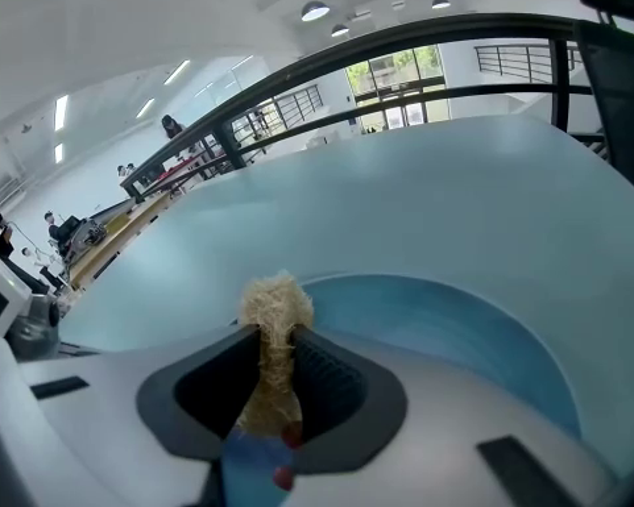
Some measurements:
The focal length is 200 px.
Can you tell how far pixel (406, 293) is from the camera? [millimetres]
Somewhere near 139 mm.
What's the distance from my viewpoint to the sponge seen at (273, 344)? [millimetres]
Looks like 102 mm.
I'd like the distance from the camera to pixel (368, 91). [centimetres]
Roughly 483.4 cm from the viewpoint.
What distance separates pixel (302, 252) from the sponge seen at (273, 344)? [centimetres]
I'd say 15.0 cm.
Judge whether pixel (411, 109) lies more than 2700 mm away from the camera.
Yes
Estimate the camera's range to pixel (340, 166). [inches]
15.2 in, roughly.
